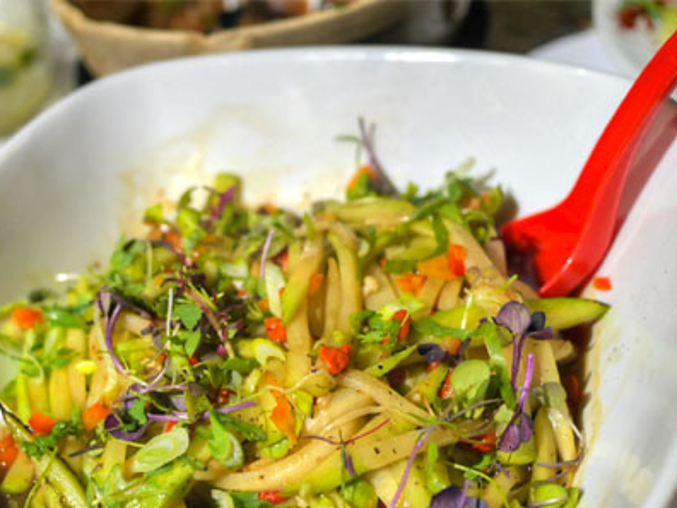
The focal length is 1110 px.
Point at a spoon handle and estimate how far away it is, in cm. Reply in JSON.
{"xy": [635, 118], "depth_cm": 30.9}
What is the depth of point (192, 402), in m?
0.308
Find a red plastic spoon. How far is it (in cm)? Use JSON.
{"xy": [604, 175], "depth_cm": 31.7}
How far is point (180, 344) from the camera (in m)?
0.319
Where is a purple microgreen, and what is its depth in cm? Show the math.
Pixel: (520, 416)
Edges: (510, 452), (532, 354)
Size in pixels = sqrt((532 - 510)^2 + (452 - 354)^2) = 100 px
Real size: about 2.6 cm
Depth = focal length * real size / size in pixels = 1110 * 2.6 / 100 = 28.9 cm
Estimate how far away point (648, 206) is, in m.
0.314
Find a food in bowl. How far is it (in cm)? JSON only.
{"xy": [293, 406], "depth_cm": 30.5}
